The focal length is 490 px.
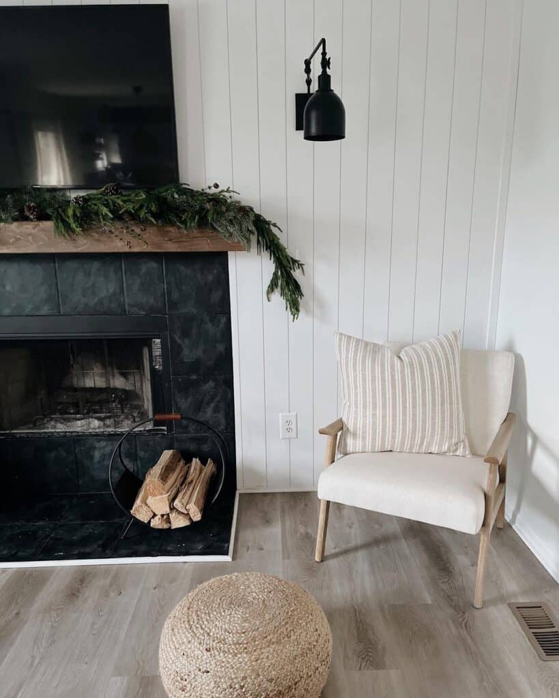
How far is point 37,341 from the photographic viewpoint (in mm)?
2475

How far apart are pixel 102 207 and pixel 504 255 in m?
1.86

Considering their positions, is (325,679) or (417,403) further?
(417,403)

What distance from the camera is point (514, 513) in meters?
2.27

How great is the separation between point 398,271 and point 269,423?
100 centimetres

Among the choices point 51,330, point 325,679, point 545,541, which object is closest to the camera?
point 325,679

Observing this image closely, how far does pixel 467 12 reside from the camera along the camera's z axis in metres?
2.17

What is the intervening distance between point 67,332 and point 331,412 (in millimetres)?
1361

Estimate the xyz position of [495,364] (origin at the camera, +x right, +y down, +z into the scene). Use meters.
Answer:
(0.96, 0.07, 2.19)

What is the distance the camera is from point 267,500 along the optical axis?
8.33ft

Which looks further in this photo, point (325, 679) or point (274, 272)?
point (274, 272)

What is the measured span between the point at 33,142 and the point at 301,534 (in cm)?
212

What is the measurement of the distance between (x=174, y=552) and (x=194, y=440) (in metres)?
0.61

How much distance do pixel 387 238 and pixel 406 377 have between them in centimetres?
72

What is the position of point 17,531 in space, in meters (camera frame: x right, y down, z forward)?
(-1.20, 0.83, 2.26)

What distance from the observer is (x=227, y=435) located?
8.34ft

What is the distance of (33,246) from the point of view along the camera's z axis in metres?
2.15

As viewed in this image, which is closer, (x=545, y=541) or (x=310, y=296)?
(x=545, y=541)

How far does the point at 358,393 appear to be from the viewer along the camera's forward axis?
209 cm

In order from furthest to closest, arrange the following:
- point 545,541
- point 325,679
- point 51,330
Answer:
1. point 51,330
2. point 545,541
3. point 325,679

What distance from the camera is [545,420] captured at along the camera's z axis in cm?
204

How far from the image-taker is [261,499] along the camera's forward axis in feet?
8.37

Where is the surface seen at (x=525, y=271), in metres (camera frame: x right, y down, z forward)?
(1.09, -0.34, 2.20)
